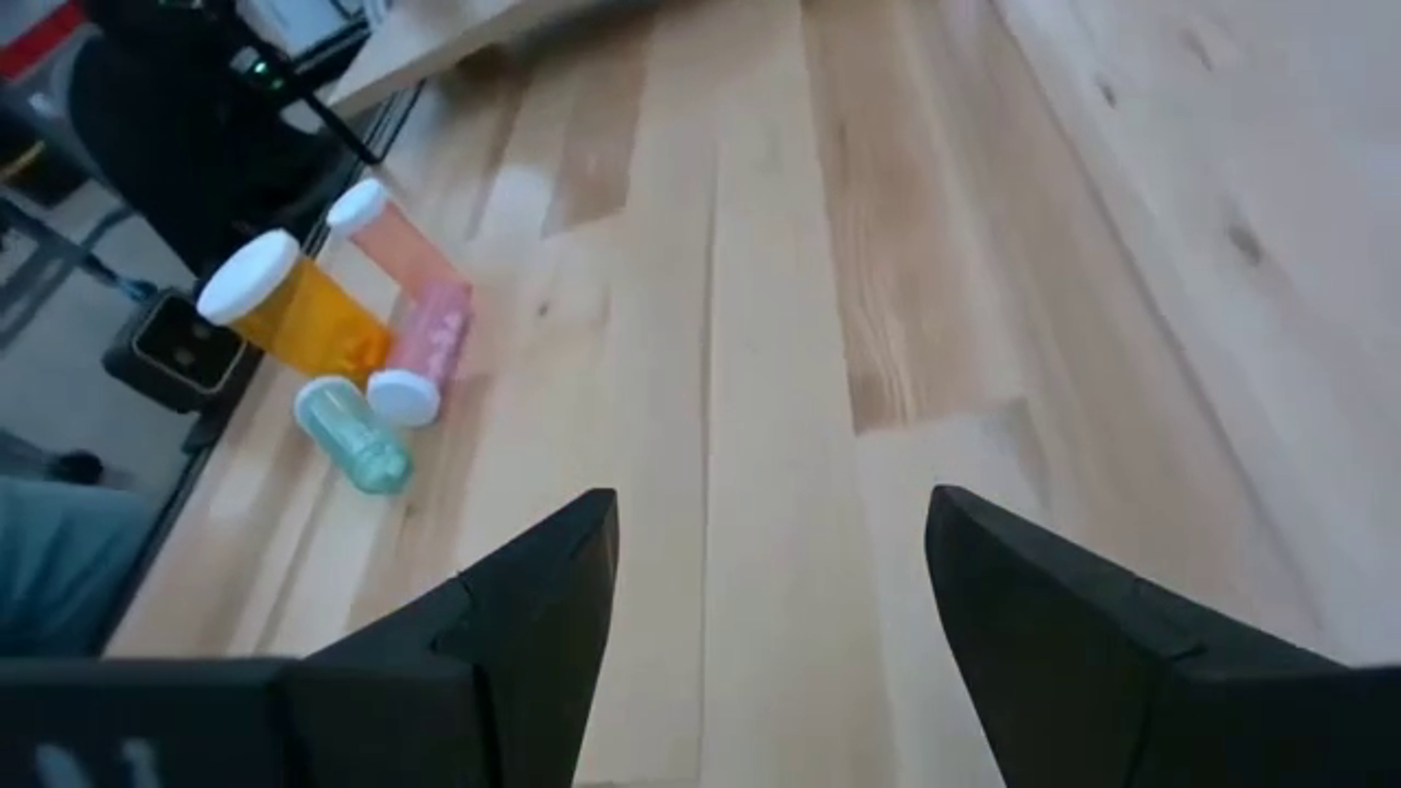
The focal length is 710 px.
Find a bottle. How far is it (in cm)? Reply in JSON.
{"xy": [270, 296], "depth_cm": 27.3}
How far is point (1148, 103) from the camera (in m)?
0.215
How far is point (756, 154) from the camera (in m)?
0.292
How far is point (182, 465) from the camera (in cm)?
35.4
